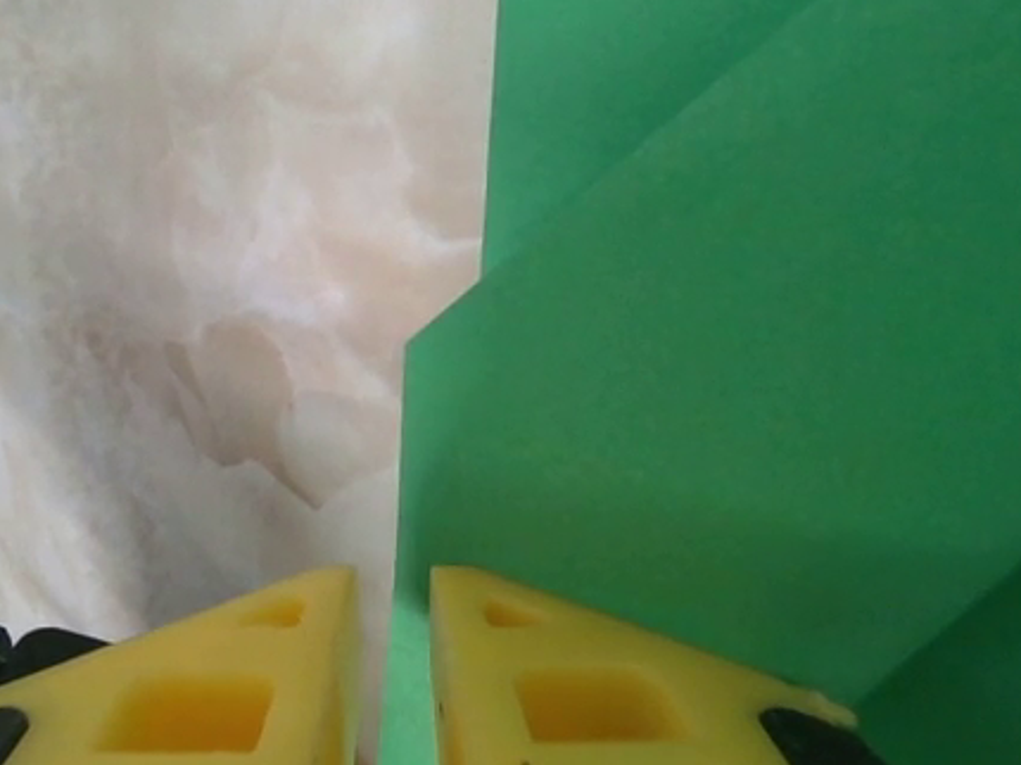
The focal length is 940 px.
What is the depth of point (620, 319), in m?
0.074
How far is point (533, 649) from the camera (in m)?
0.072
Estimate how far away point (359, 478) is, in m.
0.127
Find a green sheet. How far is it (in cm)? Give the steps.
Position in the image: (815, 367)
Opposite edges: (648, 141), (1011, 568)
Size in the image = √((1011 − 648)² + (568 − 141)²) = 560 px
Real size ≈ 3.6 cm
Distance from the camera = focal length × real size ÷ size in the image = 940 × 3.6 ÷ 560 = 6.0 cm
